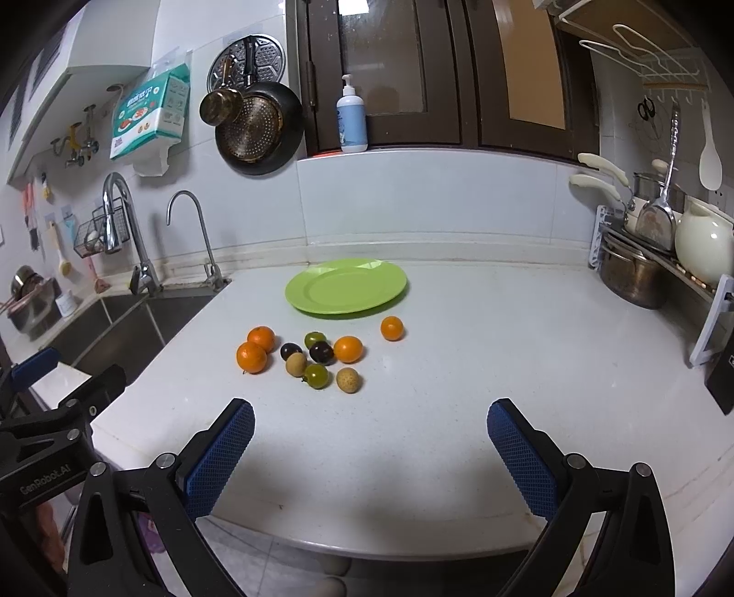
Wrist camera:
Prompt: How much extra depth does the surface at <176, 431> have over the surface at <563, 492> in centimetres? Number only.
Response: 20

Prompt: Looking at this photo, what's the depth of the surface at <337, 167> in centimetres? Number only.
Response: 55

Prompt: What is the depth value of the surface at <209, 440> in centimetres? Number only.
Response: 7

